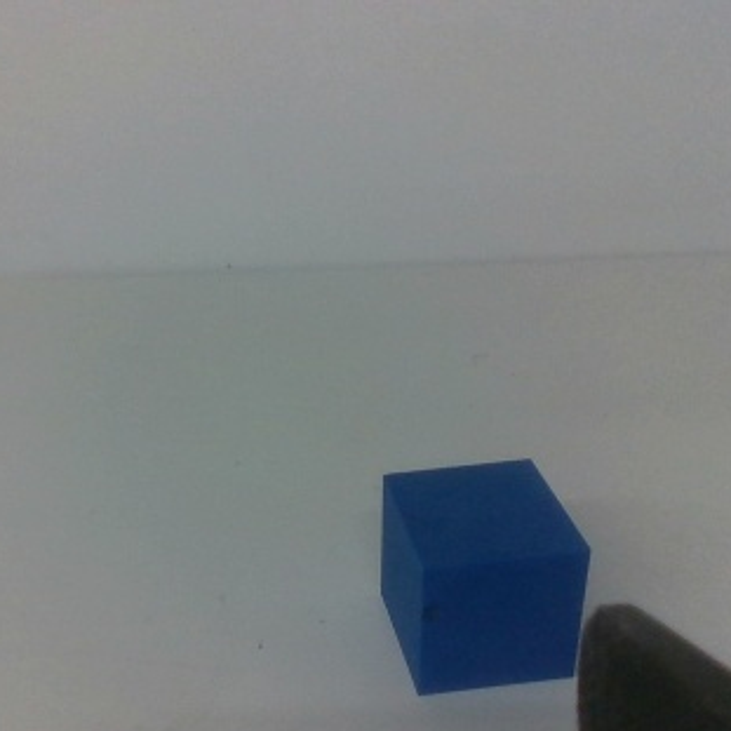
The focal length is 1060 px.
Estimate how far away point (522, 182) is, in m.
0.612
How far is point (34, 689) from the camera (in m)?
0.345
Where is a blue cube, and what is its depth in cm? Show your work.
Location: (483, 544)
Edges: (474, 467), (497, 685)
Span in pixels = √((497 - 474)² + (685 - 467)²) = 219 px
Actual span ≈ 6.8 cm
Distance from the camera = focal length · actual span / span in pixels = 1060 · 6.8 / 219 = 32.9 cm
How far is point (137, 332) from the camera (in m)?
0.576
